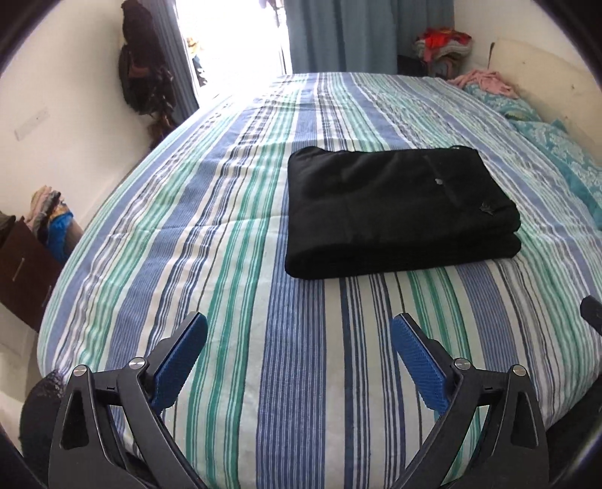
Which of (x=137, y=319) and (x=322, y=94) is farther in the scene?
(x=322, y=94)

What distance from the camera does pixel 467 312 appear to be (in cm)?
17.9

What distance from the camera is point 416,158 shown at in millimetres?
290

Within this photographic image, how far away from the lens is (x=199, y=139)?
0.576m

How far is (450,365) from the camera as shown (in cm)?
6.3

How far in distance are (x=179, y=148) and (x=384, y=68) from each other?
2030mm

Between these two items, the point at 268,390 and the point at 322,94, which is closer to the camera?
the point at 268,390

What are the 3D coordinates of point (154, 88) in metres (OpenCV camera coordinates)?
(-1.319, -1.477, 1.451)

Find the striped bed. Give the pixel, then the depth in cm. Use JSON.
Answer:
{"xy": [263, 339], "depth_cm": 19.1}

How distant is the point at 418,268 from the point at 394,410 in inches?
5.59

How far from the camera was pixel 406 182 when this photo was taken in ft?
0.861

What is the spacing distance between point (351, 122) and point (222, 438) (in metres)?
0.665

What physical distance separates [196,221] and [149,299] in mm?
144

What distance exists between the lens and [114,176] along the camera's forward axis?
153.8cm

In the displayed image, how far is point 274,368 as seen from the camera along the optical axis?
0.173 m

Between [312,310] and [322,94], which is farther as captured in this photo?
[322,94]

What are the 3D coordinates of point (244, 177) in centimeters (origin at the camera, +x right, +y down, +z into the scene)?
(-9.5, -12.8, 39.3)

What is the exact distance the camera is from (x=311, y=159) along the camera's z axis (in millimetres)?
332
